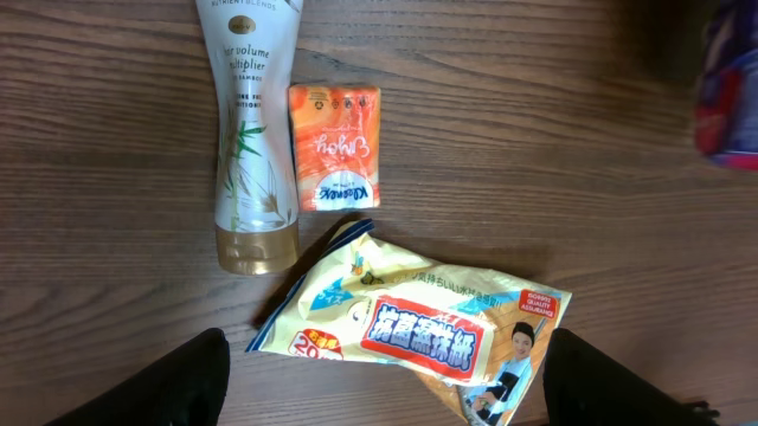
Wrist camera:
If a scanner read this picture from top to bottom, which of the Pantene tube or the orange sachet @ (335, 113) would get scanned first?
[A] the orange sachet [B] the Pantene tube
B
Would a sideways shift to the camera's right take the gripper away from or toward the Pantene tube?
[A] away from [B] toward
A
